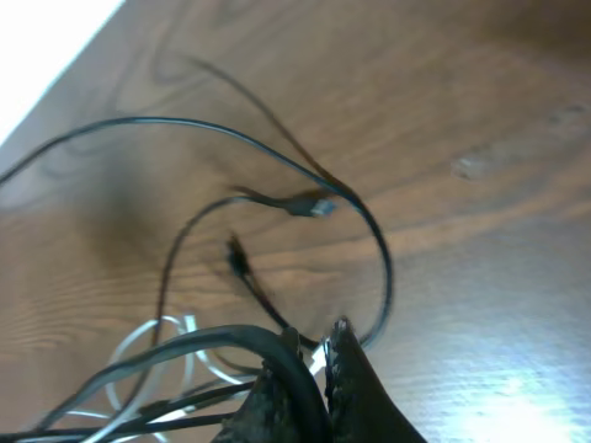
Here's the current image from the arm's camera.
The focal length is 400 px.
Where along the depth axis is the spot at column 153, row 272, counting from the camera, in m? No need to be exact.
roughly 0.44 m
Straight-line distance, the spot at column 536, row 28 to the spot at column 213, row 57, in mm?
roughly 260 mm
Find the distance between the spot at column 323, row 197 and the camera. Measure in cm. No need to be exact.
roughly 30 cm
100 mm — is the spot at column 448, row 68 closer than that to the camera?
nope
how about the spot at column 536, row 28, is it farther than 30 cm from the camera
nope
